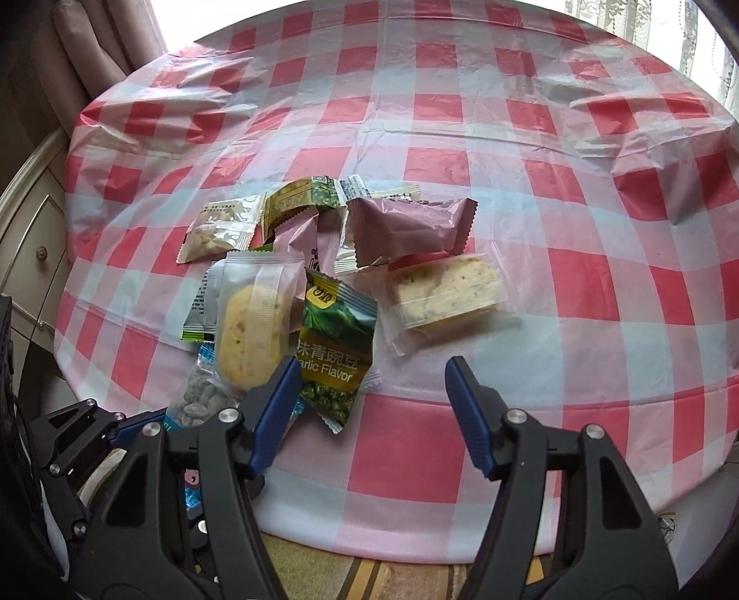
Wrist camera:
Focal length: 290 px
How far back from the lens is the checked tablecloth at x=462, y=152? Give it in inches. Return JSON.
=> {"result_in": 9.4}
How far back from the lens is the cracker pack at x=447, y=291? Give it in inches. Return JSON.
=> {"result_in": 6.0}
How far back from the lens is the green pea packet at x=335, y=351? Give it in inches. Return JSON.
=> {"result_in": 5.0}
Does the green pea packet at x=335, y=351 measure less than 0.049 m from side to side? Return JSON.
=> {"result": true}
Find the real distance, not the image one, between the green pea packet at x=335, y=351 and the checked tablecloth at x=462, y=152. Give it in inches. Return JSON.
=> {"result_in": 8.5}
